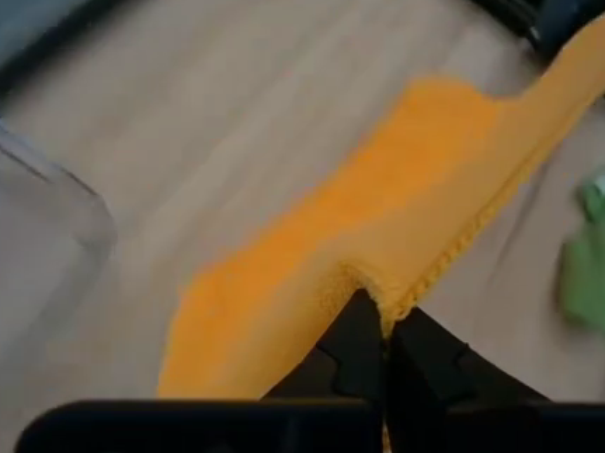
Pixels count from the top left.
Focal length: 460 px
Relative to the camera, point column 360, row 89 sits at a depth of 16.8 in.
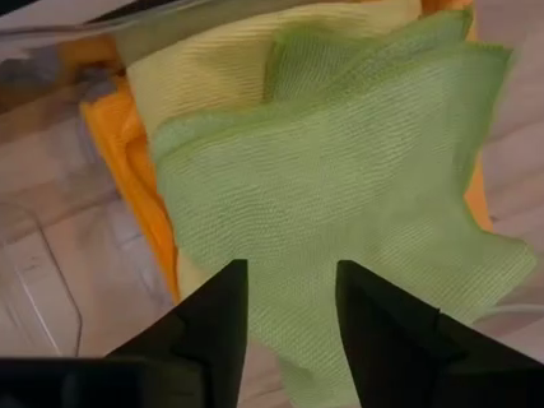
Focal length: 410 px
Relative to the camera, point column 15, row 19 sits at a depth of 7.5 in.
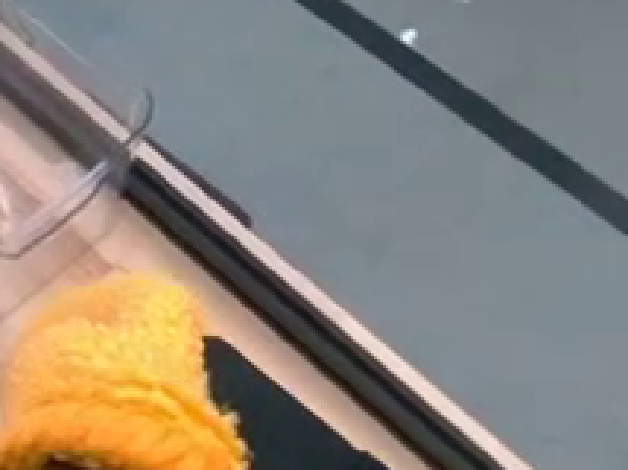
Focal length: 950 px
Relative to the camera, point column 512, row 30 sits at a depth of 81.0 in.
